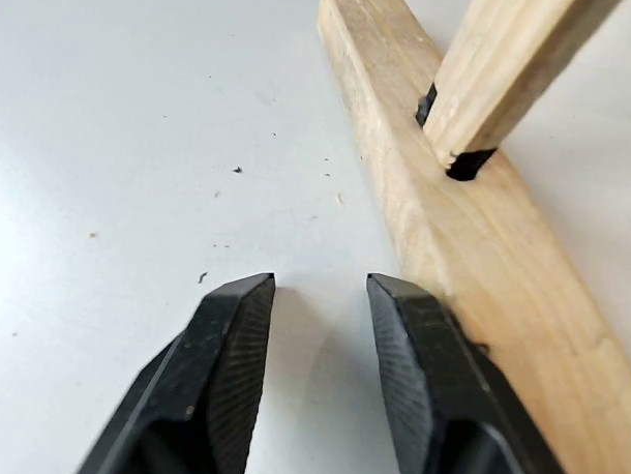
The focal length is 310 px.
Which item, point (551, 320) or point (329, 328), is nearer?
point (551, 320)

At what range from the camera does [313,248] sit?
0.11 meters

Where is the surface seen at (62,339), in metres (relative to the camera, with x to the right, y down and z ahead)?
(-0.076, 0.031, 0.092)

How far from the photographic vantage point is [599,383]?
6.8 cm

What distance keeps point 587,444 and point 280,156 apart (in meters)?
0.13

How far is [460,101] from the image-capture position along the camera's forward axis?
8.5 cm

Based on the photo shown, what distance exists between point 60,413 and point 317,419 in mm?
71

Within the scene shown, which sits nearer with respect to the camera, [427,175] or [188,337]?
[188,337]

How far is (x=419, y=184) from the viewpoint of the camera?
93 millimetres

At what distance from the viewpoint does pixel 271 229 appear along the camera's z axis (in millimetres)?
114

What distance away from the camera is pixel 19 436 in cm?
7.9

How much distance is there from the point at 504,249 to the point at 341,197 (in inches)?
2.32

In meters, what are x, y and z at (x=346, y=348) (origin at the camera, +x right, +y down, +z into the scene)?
(0.009, 0.034, 0.093)

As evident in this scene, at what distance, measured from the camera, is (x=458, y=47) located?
0.08m

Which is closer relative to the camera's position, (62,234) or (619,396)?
(619,396)

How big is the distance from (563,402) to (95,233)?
144 mm

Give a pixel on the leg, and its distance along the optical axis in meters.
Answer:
(467, 228), 0.088 meters

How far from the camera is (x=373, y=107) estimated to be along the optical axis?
0.11m
